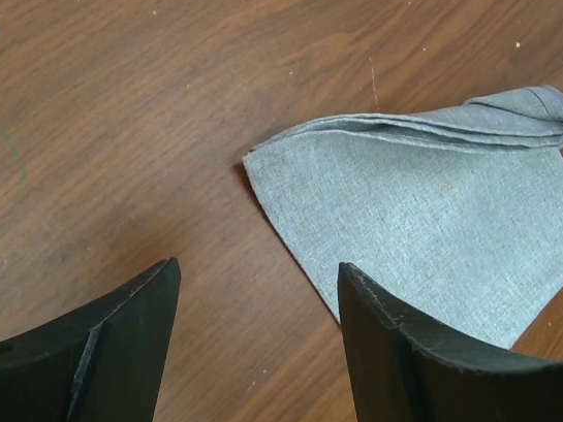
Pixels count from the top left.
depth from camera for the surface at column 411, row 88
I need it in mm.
311 millimetres.
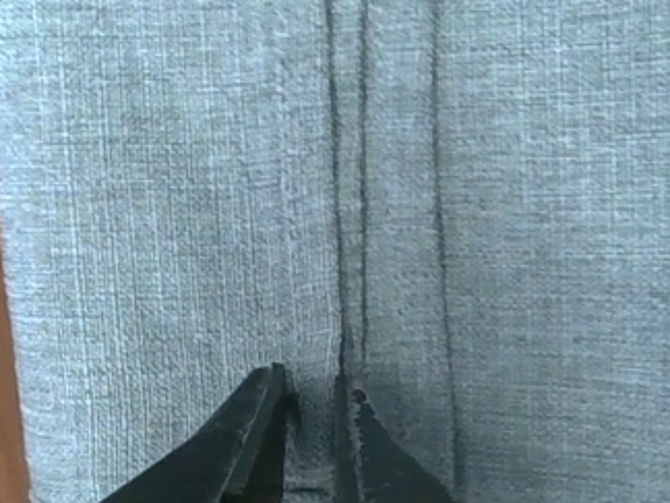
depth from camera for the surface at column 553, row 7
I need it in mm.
135 millimetres.
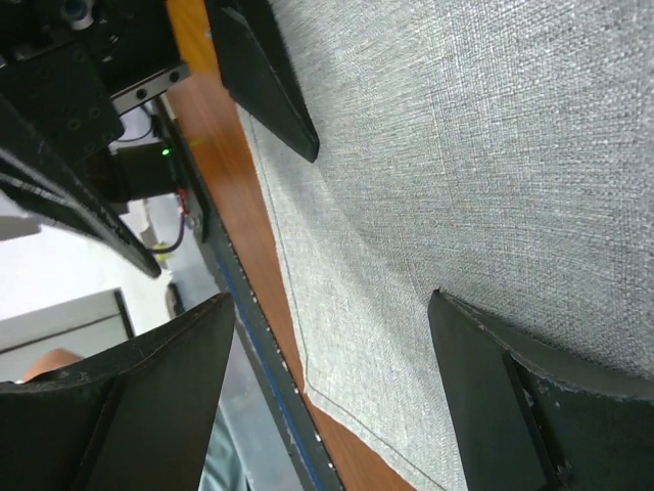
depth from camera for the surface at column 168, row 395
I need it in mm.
91 millimetres.
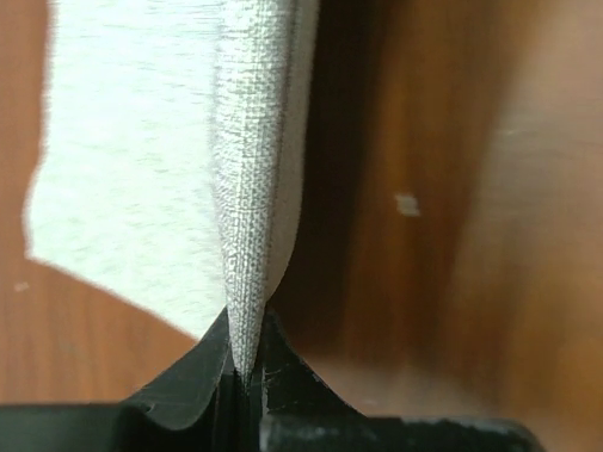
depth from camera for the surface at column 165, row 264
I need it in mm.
223 millimetres.
